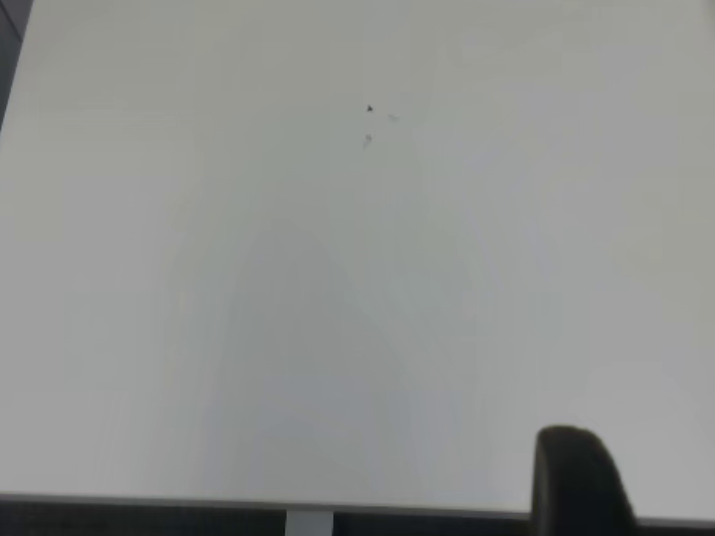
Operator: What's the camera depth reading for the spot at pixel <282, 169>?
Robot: 554 millimetres
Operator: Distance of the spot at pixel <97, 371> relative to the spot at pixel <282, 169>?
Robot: 154 millimetres
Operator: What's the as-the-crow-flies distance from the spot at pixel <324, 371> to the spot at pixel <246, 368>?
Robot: 41 millimetres
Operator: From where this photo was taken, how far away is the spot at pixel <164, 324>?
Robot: 515 millimetres
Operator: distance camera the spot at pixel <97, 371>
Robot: 506 millimetres
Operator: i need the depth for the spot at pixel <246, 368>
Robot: 502 millimetres
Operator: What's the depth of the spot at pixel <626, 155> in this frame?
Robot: 547 millimetres
